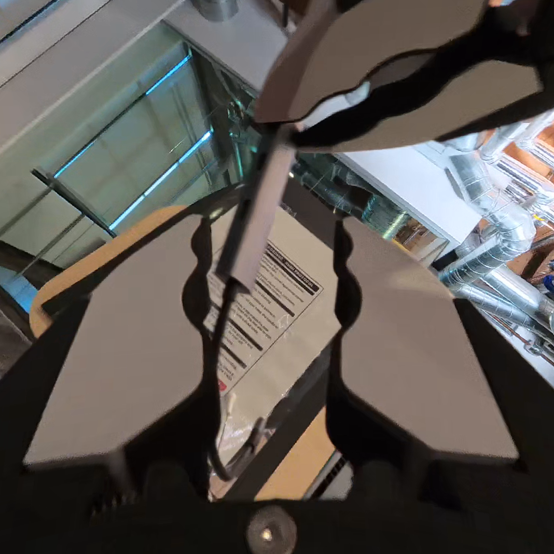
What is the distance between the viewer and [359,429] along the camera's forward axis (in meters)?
0.073

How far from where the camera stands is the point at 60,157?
4.044 meters

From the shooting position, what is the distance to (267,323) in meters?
0.487

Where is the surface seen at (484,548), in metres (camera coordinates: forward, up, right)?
(0.052, -0.031, 0.024)

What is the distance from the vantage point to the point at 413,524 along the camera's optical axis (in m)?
0.054

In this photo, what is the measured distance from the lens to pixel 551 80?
0.135 m

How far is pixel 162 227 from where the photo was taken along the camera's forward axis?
51.6cm

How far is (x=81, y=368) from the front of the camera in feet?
0.257

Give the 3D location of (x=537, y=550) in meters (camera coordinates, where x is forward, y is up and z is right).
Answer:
(0.055, -0.034, 0.032)

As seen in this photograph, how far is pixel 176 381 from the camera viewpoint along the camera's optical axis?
0.249ft

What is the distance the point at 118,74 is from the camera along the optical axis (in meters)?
3.345

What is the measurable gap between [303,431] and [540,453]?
0.403m

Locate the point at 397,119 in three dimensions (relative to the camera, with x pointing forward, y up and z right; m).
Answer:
(0.151, 0.060, 0.045)
